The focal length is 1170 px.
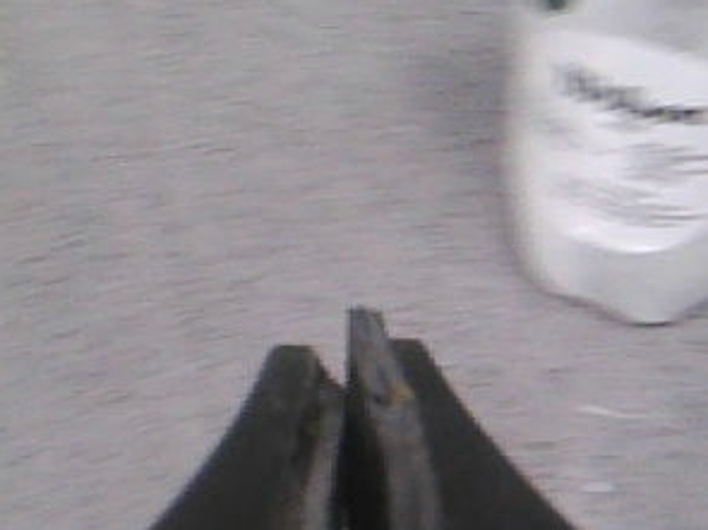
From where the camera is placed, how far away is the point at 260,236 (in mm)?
368

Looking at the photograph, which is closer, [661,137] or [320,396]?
[320,396]

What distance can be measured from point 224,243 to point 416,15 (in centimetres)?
12.7

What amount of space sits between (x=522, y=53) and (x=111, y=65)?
0.638 ft

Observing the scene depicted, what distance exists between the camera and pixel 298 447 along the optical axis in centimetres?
10.0

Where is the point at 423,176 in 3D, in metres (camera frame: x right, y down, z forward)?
(0.023, -0.029, 0.380)

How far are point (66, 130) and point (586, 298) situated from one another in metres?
0.189

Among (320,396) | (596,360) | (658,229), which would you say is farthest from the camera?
(596,360)

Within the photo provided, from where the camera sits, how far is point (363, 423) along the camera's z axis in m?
0.111

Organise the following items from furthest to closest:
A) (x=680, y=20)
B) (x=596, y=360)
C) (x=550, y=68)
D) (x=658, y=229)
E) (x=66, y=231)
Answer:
(x=66, y=231)
(x=596, y=360)
(x=658, y=229)
(x=550, y=68)
(x=680, y=20)

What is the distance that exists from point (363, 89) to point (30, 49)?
0.129m

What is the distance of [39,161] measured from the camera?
395 mm

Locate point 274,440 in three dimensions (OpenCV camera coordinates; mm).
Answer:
(-7, 15, 100)

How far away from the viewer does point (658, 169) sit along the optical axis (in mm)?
283

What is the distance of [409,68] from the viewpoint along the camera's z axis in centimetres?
41.5

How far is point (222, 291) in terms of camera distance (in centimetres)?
35.4

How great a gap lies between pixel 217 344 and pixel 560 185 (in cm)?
10.9

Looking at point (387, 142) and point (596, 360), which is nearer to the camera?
point (596, 360)

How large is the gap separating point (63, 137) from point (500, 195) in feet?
0.496

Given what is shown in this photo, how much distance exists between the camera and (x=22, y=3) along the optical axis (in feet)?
1.490

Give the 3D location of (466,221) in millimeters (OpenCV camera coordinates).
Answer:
(35, -13, 366)

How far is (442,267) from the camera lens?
35.4cm

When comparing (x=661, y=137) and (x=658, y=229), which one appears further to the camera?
(x=658, y=229)
